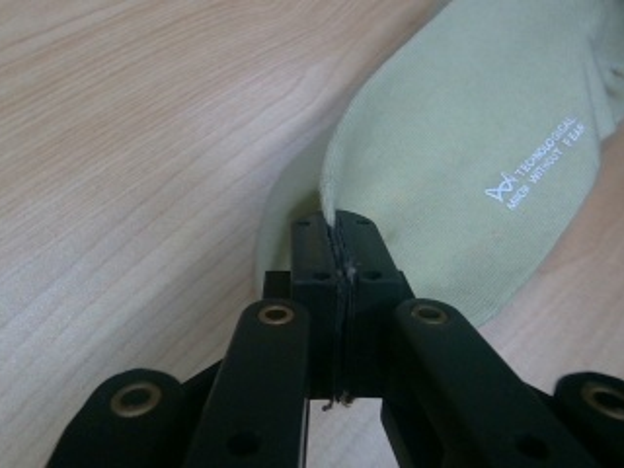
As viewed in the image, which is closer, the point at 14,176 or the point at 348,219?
the point at 348,219

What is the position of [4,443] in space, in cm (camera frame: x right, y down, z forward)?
(-9.3, 6.4, 12.2)

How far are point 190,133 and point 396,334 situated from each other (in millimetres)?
129

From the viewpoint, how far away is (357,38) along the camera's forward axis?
20.4cm

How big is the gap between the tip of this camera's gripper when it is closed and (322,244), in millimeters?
19

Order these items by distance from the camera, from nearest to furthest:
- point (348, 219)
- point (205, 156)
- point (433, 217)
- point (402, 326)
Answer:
1. point (402, 326)
2. point (348, 219)
3. point (433, 217)
4. point (205, 156)

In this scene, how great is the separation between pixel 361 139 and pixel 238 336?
3.53 inches

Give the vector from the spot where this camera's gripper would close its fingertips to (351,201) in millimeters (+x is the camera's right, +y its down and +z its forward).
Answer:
(9, -18, 21)

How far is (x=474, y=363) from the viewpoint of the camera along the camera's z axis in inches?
2.50

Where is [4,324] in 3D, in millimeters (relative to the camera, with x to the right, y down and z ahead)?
(-101, 30, 133)

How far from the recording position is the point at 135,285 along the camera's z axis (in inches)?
5.73

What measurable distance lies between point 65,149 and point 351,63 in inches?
5.08

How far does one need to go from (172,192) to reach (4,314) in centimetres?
7.0

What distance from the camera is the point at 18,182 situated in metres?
0.15

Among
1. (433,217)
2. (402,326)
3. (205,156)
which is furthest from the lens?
(205,156)

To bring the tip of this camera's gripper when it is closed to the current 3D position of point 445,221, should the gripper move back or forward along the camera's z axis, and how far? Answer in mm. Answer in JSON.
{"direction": "forward", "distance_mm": 31}

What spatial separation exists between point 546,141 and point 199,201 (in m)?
0.14

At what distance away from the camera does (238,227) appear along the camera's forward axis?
0.525 feet

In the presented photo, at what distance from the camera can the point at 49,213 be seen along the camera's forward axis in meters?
0.15

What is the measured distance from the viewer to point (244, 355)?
64 mm

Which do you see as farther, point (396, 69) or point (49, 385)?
point (396, 69)

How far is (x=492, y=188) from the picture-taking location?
0.16 metres

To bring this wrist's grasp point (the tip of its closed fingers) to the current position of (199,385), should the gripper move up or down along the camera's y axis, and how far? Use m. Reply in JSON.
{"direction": "down", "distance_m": 0.017}

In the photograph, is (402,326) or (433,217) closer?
(402,326)

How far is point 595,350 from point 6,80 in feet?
0.84

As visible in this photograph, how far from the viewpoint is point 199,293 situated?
0.15m

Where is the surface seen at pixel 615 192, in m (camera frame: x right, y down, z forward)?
(0.138, -0.019, 0.200)
